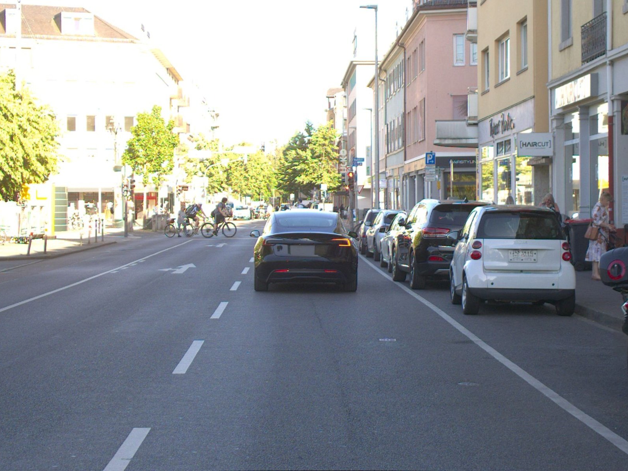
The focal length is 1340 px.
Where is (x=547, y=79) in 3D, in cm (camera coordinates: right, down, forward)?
(646, -428, 3719)

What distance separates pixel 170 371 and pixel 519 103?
30836 millimetres

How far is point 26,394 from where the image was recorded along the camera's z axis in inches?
423

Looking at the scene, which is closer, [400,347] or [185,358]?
[185,358]

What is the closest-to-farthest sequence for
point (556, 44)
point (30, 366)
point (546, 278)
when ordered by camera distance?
1. point (30, 366)
2. point (546, 278)
3. point (556, 44)

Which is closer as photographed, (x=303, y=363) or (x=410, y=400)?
(x=410, y=400)

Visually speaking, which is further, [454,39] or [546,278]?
[454,39]

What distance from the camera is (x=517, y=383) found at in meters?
11.8

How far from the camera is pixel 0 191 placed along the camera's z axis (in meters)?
50.5

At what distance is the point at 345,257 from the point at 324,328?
622 centimetres

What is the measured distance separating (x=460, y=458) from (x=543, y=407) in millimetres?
2378

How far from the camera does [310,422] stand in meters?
9.54

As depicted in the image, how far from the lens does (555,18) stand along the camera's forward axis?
37.1m

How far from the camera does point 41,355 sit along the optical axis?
13.6 m

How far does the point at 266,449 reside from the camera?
8.44 meters

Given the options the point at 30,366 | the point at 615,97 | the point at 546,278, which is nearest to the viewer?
the point at 30,366

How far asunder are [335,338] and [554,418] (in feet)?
19.2

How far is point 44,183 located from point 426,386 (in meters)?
50.2

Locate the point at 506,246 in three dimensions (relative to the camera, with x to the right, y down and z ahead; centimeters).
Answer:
(269, 16, 1881)

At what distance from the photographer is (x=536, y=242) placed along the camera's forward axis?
18817mm

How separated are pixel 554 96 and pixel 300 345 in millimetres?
24077

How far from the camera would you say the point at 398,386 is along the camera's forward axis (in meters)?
11.7

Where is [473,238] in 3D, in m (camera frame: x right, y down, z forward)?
(2.43, 0.04, 20.43)
